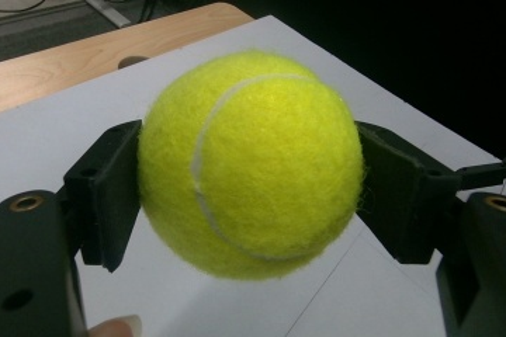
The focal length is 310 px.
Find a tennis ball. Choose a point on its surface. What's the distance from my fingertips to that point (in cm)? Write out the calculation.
Where the fingertips would meet: at (238, 155), depth ≈ 10.8 cm
Tennis ball: at (250, 162), depth ≈ 7.9 cm
Ahead = object depth − fingertip depth = 7.9 − 10.8 = -2.9 cm
Right of the fingertips ≈ 0.2 cm
Down from the fingertips ≈ 0.3 cm
Straight-line distance = √(ahead² + right² + down²) = √((-2.9)² + 0.2² + 0.3²) = 2.9 cm
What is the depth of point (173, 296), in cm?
20.9
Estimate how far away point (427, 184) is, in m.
0.08
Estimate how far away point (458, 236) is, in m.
0.07
